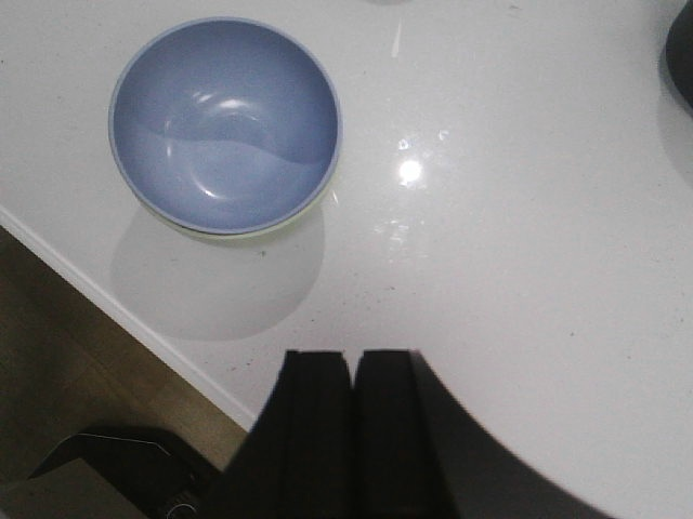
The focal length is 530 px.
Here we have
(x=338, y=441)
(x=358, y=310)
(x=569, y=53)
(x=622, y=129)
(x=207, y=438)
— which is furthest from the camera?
(x=207, y=438)

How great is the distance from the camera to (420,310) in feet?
1.151

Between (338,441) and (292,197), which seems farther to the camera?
(292,197)

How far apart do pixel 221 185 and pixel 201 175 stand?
1.5 centimetres

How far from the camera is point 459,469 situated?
76 millimetres

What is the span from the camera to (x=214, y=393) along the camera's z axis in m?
0.328

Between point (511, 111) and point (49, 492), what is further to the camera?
point (49, 492)

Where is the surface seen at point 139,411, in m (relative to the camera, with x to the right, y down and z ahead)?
(-0.402, 0.325, 1.060)

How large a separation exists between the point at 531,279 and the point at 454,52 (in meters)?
0.201

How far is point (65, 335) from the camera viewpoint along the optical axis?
1118 mm

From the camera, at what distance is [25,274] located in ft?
3.841

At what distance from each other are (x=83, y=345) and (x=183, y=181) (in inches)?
35.57

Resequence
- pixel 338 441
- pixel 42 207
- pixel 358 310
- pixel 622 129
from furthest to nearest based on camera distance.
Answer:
1. pixel 622 129
2. pixel 42 207
3. pixel 358 310
4. pixel 338 441

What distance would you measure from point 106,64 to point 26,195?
123 mm

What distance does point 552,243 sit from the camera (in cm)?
37.2

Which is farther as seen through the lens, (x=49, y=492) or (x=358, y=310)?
(x=49, y=492)

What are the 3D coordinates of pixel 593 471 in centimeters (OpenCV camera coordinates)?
(14.7, 13.2, 31.5)

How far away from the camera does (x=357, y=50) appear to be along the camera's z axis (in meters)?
0.438

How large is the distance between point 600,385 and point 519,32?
29.0 centimetres

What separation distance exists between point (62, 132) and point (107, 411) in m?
0.818

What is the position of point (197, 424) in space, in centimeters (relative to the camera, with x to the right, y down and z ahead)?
(-28.5, 34.8, 105.2)

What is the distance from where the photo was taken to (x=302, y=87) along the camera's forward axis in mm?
349

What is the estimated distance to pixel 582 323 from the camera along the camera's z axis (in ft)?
1.147
